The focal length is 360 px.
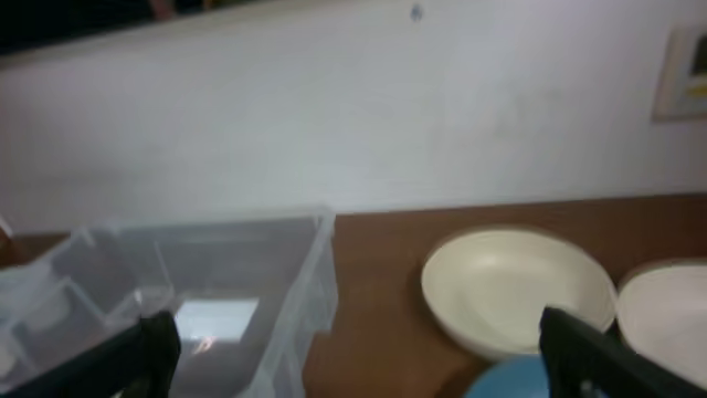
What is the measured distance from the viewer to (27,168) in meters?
0.785

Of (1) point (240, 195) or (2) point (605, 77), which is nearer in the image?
(2) point (605, 77)

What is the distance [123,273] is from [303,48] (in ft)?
1.500

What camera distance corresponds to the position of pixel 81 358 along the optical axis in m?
0.068

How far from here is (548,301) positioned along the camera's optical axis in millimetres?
426

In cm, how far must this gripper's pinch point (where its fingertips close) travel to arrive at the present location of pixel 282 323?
21.5

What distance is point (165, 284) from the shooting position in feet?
1.849

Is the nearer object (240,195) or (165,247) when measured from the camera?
(165,247)

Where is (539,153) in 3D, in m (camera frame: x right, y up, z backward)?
(0.302, 0.071, -0.569)

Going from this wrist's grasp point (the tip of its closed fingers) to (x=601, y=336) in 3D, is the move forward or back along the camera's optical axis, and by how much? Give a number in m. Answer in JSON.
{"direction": "back", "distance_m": 0.020}

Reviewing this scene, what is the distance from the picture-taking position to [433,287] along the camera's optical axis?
433mm

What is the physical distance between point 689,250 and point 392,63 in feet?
1.543

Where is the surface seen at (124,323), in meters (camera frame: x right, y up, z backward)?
(-0.333, -0.185, -0.523)

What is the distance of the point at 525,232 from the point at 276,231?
32.6 centimetres

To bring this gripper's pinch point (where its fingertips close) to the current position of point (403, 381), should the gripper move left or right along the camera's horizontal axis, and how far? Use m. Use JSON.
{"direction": "right", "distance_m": 0.056}

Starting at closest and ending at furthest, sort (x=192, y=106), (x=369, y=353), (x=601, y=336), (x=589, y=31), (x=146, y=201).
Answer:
(x=601, y=336)
(x=369, y=353)
(x=589, y=31)
(x=192, y=106)
(x=146, y=201)

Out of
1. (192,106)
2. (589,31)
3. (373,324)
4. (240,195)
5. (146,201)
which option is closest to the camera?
(373,324)

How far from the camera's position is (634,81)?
49.4 cm

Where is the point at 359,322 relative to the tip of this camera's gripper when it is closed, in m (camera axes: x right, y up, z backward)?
(0.012, -0.122, -0.356)

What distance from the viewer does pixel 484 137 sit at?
22.61 inches

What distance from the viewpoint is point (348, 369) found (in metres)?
0.396

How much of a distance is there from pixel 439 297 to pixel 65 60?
0.759 m

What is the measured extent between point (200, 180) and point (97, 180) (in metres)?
0.247

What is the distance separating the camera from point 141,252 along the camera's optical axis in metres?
0.536

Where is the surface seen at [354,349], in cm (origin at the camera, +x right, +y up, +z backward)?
(0.4, -17.8, -41.8)

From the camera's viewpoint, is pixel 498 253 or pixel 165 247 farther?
pixel 165 247

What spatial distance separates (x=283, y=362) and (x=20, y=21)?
76.5 centimetres
